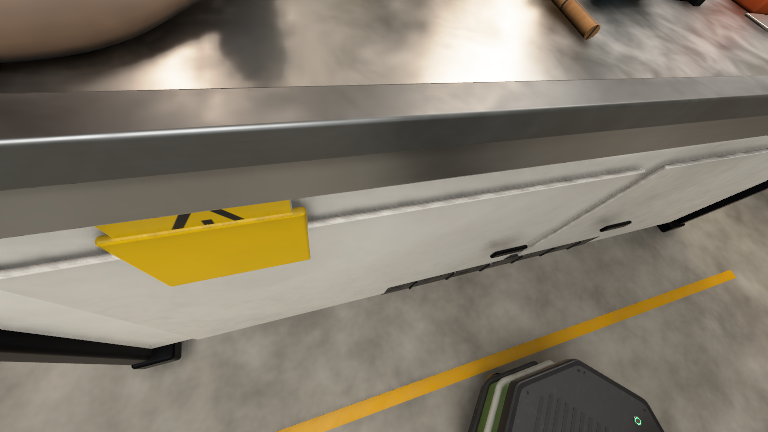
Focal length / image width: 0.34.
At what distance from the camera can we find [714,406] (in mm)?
1059

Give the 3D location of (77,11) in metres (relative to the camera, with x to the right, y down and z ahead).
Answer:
(-0.174, -0.116, 0.162)

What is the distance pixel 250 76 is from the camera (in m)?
0.191

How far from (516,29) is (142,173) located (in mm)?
345

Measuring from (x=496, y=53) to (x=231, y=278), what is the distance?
1.514 ft

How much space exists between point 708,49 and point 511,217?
340 millimetres

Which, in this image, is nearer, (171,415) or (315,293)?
(315,293)

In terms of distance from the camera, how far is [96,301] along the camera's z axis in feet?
1.262

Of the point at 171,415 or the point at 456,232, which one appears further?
the point at 171,415

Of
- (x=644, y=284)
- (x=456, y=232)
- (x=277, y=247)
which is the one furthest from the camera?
(x=644, y=284)

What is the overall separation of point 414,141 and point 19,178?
0.615ft

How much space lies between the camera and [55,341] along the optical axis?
49.4 centimetres

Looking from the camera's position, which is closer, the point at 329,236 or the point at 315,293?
the point at 329,236

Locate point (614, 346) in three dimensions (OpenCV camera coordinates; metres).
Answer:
(0.890, 0.504, 1.098)

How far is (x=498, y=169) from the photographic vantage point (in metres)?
0.264

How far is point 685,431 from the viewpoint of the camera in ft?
3.270

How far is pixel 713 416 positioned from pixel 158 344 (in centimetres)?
186.8

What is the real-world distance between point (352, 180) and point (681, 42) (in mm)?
469

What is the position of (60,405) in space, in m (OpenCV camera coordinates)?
(-0.834, 0.489, 0.733)

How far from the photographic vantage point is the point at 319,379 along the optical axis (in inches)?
34.09

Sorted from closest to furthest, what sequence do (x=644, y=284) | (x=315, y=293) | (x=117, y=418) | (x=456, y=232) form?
(x=456, y=232) < (x=315, y=293) < (x=117, y=418) < (x=644, y=284)

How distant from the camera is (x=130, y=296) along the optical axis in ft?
1.315

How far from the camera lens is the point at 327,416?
823 mm
